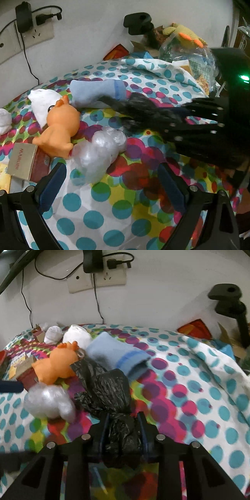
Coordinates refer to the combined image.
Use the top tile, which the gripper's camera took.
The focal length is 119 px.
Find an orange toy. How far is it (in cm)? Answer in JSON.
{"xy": [60, 127], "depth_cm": 13.2}
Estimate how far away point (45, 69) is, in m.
0.247
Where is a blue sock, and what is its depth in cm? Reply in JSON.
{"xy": [95, 92], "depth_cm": 17.9}
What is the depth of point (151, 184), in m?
0.133
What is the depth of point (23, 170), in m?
0.100
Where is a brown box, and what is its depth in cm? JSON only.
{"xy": [22, 162], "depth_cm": 10.5}
